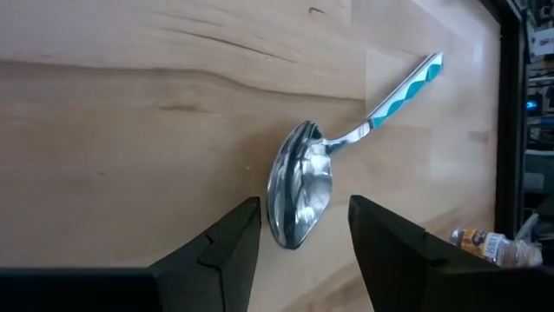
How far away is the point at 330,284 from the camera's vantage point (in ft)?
0.461

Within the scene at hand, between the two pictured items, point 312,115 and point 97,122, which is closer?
point 97,122

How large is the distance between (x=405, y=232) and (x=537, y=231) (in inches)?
21.44

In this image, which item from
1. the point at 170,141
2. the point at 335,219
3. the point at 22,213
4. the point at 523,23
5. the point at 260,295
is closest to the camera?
the point at 22,213

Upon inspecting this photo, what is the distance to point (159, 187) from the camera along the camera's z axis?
0.279ft

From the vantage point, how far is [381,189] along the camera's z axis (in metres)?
0.171

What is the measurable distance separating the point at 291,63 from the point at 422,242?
84 millimetres

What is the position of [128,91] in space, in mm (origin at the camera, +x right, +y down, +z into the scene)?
(-42, -18, 79)

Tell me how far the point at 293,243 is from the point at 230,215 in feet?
0.094

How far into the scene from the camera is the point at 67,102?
7.0 centimetres

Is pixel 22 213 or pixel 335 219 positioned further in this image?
pixel 335 219

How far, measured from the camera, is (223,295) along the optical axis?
0.061 metres

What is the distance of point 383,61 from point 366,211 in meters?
0.114

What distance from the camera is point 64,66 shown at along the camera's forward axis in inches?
2.72

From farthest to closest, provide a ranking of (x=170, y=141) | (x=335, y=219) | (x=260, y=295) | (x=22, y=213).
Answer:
(x=335, y=219)
(x=260, y=295)
(x=170, y=141)
(x=22, y=213)

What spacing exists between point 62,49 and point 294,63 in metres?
0.080

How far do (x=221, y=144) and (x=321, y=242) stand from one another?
0.234 feet

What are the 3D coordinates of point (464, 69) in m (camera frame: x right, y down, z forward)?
(0.180, -0.082, 0.266)

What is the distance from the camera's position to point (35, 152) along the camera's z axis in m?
0.066

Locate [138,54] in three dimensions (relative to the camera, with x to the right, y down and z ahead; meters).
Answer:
(-0.039, -0.029, 0.080)

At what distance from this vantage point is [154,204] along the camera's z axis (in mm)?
84

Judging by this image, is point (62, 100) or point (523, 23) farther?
point (523, 23)

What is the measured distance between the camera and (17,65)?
64 mm
